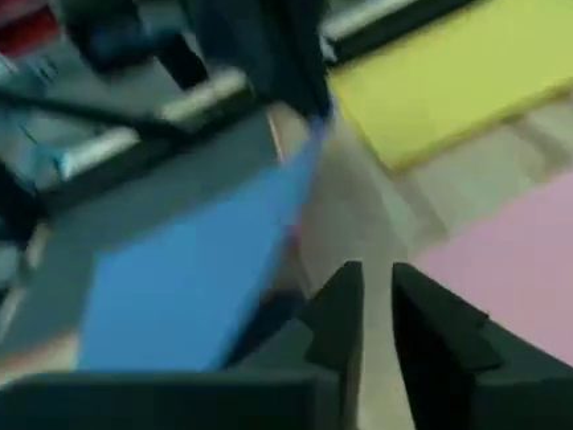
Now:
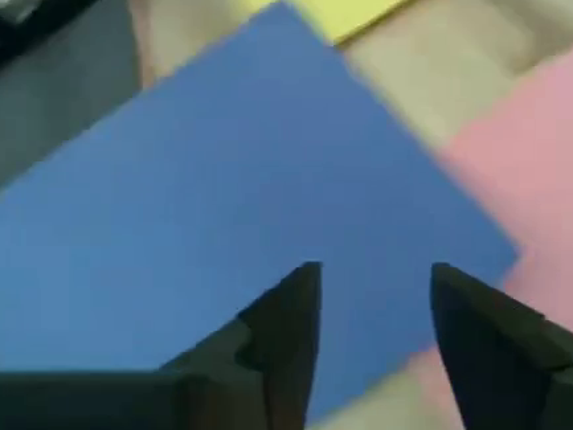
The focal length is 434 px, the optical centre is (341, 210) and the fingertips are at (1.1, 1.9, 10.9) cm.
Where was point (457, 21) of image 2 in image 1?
[499, 149]
